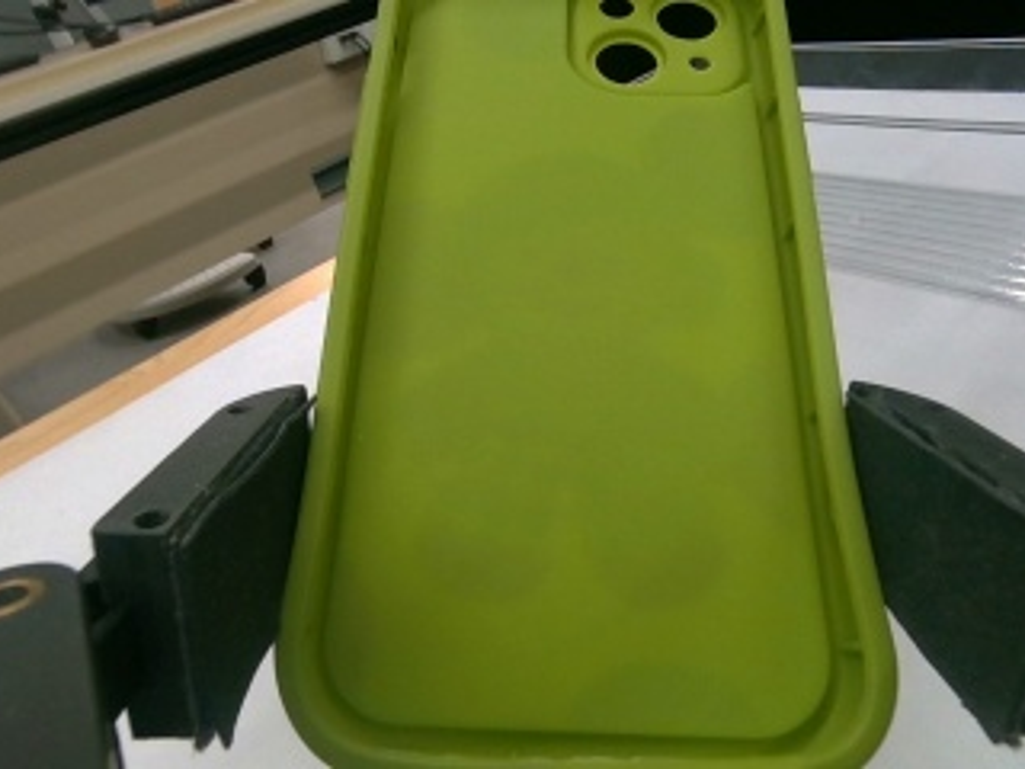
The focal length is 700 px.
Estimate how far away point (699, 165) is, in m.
0.11
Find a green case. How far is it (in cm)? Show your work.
Location: (584, 591)
Edge pixels: (321, 382), (837, 382)
Size in the image = 837 − 321 = 516 px
True size ≈ 6.8 cm
Distance = focal length × true size / size in the image = 700 × 6.8 / 516 = 9.2 cm
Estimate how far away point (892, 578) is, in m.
0.08
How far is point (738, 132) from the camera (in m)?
0.11
